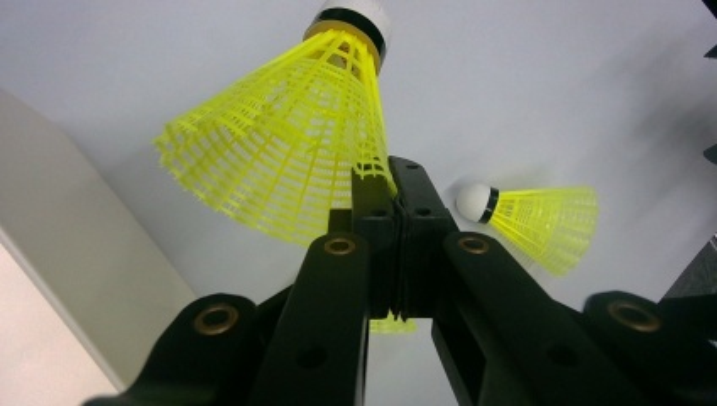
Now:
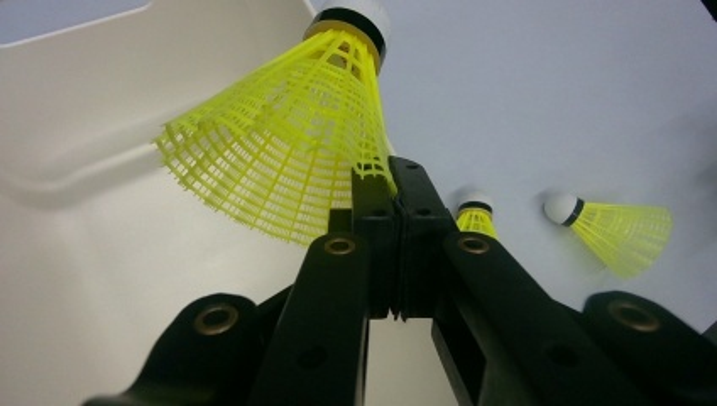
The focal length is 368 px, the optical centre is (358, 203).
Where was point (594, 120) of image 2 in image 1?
[510, 84]
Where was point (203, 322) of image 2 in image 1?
on the gripper
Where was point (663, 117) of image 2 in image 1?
[592, 66]
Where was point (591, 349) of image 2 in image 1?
on the gripper
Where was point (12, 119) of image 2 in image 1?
out of view
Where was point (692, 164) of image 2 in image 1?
[629, 117]
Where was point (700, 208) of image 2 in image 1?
[641, 167]
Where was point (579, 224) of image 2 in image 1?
[496, 220]
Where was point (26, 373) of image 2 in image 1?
out of view
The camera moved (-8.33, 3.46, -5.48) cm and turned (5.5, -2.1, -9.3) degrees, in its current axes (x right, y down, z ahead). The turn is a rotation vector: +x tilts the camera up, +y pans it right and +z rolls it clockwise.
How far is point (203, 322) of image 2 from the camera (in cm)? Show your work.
In image 1: it moves with the camera, so can't triangulate
Depth by eye ≈ 6.1 cm
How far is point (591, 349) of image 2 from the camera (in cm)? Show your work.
In image 1: it moves with the camera, so can't triangulate
Depth by eye ≈ 5.1 cm
